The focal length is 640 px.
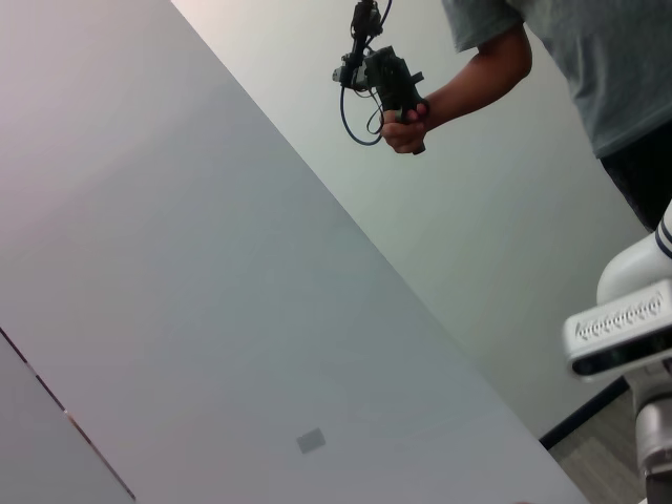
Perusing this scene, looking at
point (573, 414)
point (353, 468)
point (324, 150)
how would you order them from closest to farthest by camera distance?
point (353, 468)
point (324, 150)
point (573, 414)

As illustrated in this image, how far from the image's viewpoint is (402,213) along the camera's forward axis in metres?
2.414

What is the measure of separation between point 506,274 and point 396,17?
1078mm

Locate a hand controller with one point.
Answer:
[391,82]

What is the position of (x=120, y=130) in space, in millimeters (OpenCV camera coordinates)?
(-253, -151, 782)

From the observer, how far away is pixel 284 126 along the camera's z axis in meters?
2.378

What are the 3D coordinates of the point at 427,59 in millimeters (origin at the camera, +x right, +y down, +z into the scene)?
(382, -760, 2493)

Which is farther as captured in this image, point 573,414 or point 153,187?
point 573,414

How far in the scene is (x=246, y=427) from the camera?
762mm

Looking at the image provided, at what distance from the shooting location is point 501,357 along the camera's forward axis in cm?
254.1

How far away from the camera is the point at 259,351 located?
766 mm

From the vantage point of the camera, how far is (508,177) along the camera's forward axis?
239.9cm

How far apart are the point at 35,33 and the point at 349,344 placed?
0.539 metres

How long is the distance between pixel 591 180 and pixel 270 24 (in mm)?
1317

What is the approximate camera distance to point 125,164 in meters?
0.780

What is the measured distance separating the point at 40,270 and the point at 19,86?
0.226 m

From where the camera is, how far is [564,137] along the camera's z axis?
2.393 meters

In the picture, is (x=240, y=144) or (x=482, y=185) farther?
(x=482, y=185)
